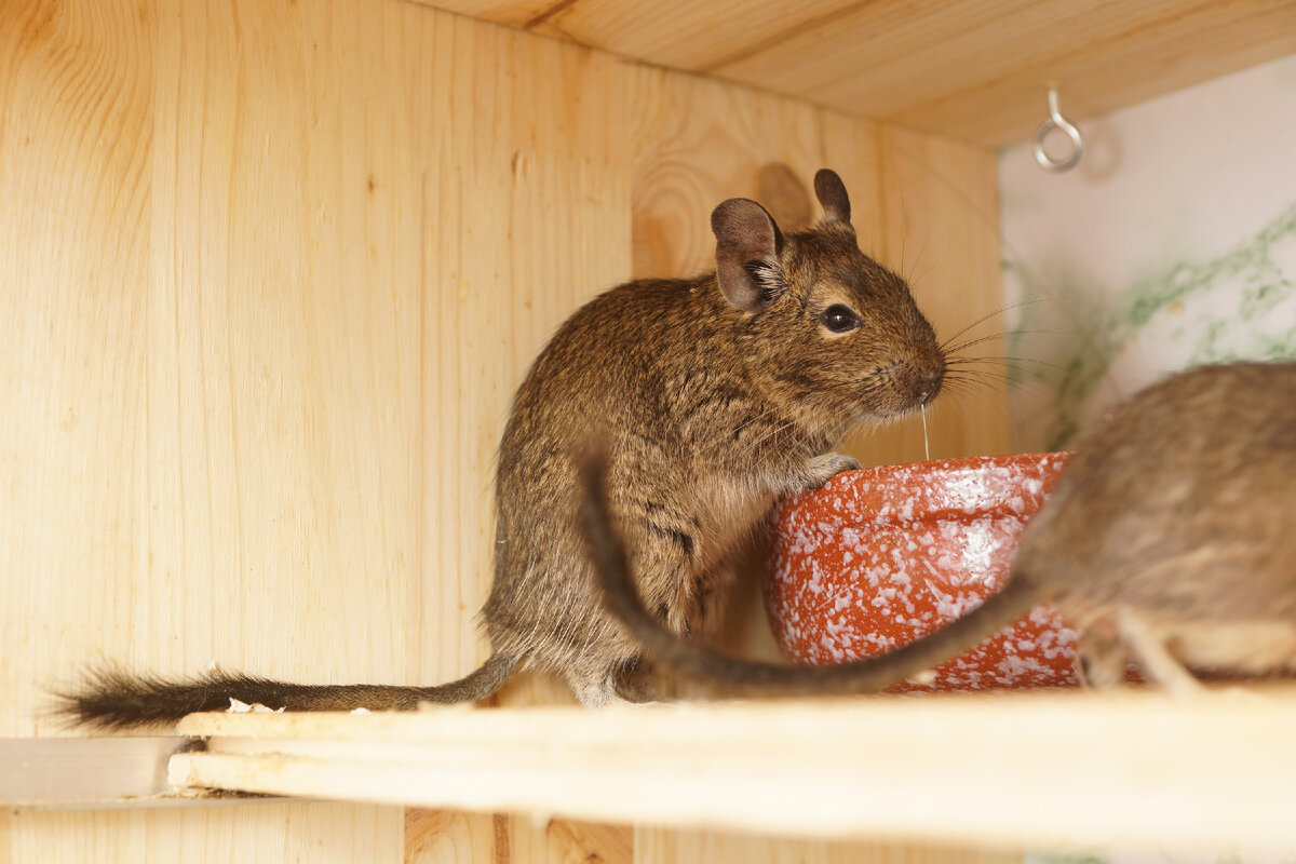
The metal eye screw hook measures 0.5 in across.
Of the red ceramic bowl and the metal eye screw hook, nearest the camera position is the red ceramic bowl.
